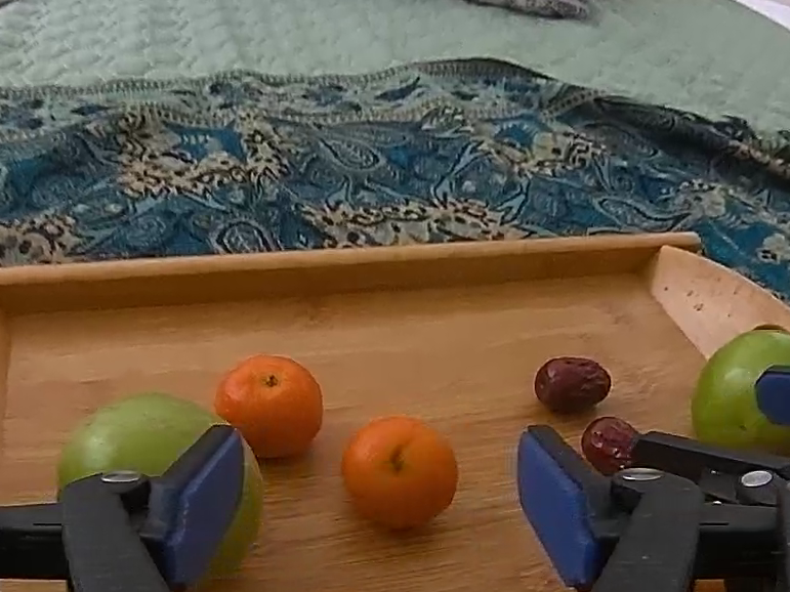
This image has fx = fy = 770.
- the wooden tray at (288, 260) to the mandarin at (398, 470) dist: 0.126 meters.
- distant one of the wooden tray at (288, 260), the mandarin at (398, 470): The wooden tray.
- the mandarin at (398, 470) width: 0.034 meters.
